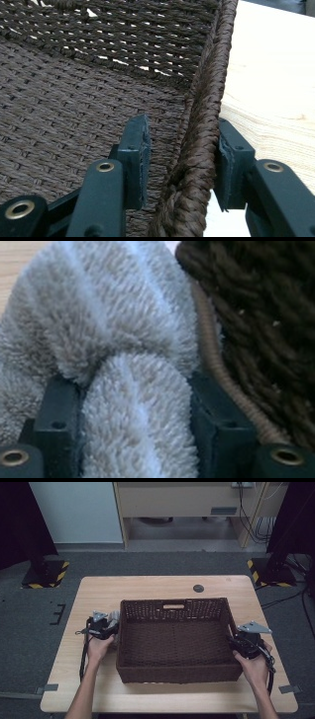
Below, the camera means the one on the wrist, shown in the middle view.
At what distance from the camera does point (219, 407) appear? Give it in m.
about 0.087 m

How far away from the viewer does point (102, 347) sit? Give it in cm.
about 9.1 cm

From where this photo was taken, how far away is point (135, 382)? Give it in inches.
about 3.5 in

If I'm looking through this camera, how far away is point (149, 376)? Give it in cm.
about 9.0 cm

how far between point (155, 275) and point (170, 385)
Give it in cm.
about 2.9 cm

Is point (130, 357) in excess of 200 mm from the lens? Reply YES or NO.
NO

